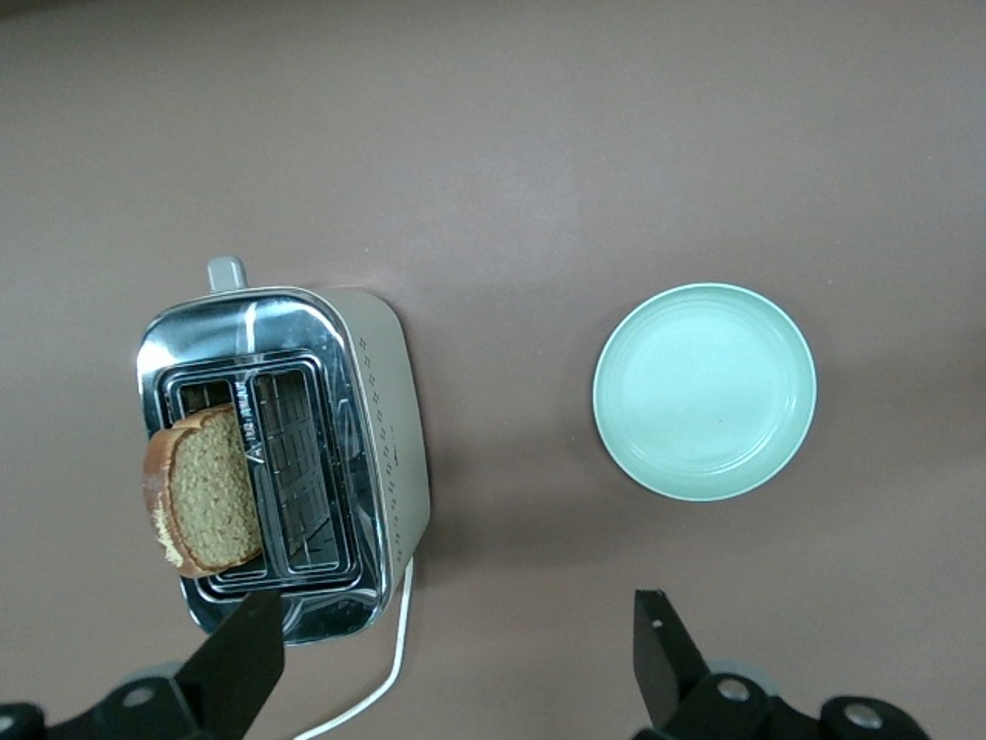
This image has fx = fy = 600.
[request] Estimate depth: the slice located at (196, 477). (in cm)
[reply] 37.9 centimeters.
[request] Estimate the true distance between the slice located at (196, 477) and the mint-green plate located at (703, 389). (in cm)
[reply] 42.4 centimeters.
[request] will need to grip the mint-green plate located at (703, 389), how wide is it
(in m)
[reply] 0.199 meters.
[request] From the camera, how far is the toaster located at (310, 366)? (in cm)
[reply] 39.0 centimeters.
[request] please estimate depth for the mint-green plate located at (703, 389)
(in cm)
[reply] 55.3 centimeters.
